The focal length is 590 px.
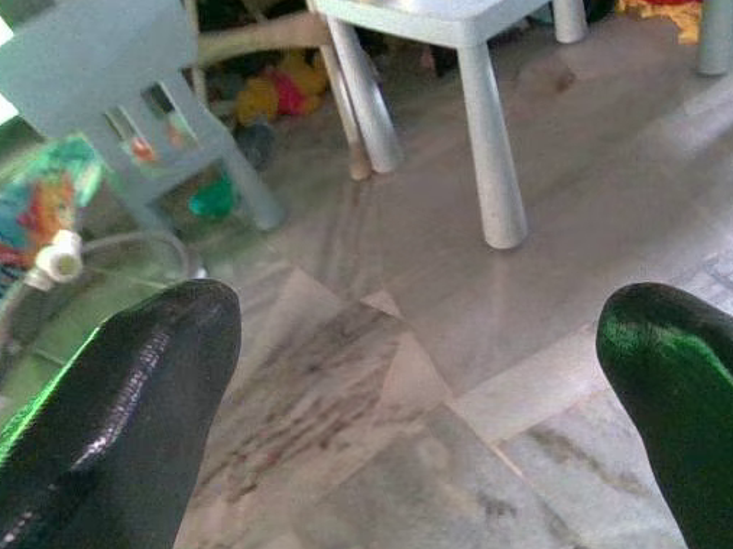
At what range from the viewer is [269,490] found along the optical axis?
93.9cm

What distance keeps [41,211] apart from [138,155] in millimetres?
271

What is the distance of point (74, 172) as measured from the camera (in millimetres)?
1251

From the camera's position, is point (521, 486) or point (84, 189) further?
point (84, 189)

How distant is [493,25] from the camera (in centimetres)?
85.4

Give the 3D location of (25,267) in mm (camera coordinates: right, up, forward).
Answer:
(-746, 14, 1313)

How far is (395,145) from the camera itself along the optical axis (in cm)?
139.3

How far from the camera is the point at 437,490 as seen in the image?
84.7 cm

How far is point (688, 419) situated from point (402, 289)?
3.479ft

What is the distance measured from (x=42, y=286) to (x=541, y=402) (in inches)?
35.36

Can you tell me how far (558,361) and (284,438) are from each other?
46.9 centimetres

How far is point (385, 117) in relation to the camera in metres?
1.34

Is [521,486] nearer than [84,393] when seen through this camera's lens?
No

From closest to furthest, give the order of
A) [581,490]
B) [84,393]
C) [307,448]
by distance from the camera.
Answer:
[84,393] → [581,490] → [307,448]

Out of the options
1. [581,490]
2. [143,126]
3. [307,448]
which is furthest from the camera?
[143,126]

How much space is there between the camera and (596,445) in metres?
0.81

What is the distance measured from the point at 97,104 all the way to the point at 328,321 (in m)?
0.58

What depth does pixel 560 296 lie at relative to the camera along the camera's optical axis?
0.99 meters

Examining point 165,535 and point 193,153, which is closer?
point 165,535

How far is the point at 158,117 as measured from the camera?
3.945 feet

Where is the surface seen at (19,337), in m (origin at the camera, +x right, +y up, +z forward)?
(-0.649, -0.118, 1.123)

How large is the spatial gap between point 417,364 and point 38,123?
0.79 meters

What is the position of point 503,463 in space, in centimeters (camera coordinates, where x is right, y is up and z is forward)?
(19.8, -27.2, 84.1)
